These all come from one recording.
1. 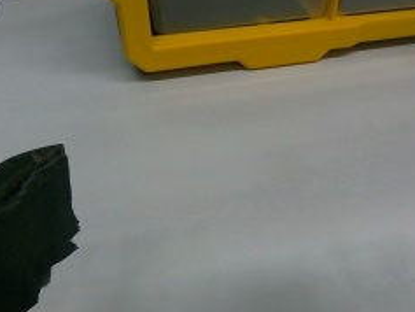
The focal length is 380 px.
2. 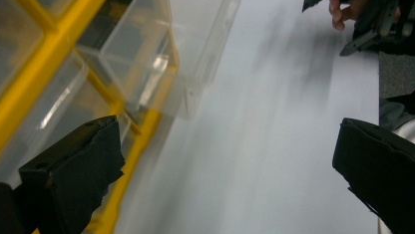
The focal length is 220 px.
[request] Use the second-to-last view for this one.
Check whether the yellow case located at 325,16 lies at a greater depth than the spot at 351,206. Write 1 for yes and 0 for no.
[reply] 1
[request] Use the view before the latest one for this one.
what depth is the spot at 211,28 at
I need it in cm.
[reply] The distance from the camera to the spot at 211,28 is 24.0 cm.
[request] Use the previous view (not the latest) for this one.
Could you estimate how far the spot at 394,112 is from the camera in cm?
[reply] The camera's distance to the spot at 394,112 comes out to 21.6 cm.
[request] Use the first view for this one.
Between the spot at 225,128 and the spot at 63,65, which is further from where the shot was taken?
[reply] Of the spot at 63,65 and the spot at 225,128, the one sitting further away is the spot at 63,65.
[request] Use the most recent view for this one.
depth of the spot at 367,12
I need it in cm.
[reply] Relative to the camera, the spot at 367,12 sits at a depth of 30.8 cm.
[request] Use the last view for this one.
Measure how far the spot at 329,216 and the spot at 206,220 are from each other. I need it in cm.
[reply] A string stretched from the spot at 329,216 to the spot at 206,220 would measure 16.6 cm.
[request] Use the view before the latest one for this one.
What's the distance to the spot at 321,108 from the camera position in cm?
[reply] The scene depth at the spot at 321,108 is 22.0 cm.
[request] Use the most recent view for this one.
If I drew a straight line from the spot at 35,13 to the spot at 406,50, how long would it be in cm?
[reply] Going straight from the spot at 35,13 to the spot at 406,50 covers 51.4 cm.
